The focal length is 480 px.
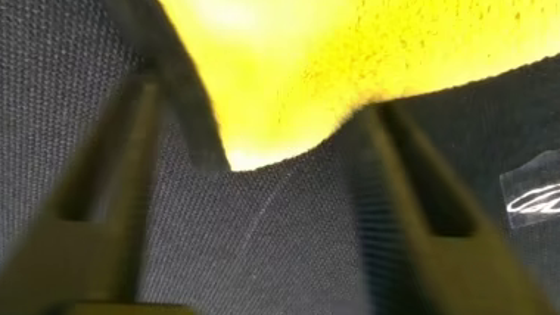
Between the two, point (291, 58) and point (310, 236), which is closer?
point (291, 58)

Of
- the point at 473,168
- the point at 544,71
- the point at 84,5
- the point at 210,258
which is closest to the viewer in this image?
the point at 84,5

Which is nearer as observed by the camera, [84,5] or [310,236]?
[84,5]

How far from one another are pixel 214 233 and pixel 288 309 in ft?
0.193

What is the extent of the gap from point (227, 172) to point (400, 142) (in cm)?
5.7

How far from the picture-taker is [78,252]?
0.079m

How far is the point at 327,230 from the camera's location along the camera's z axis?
0.573 ft

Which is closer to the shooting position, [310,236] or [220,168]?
[220,168]

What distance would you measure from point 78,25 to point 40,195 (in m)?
0.067

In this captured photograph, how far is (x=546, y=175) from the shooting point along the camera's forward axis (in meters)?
0.165

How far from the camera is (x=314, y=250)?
0.182m

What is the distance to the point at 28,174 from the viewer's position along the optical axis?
0.472 feet

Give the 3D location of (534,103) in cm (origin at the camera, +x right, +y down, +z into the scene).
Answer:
(7.0, -1.5, 14.4)

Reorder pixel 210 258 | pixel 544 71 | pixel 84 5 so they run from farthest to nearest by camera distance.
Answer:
pixel 210 258
pixel 544 71
pixel 84 5

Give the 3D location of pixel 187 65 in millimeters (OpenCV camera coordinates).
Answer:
(-25, -25, 125)

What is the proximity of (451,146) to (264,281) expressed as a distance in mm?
89

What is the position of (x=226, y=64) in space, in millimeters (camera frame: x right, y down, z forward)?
(-14, -24, 119)

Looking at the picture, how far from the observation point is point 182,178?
152 millimetres

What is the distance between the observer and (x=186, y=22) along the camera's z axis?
0.370 ft

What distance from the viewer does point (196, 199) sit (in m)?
0.159

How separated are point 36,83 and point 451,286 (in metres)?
0.110

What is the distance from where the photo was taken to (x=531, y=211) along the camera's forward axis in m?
0.176

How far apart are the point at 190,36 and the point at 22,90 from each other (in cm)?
5.1
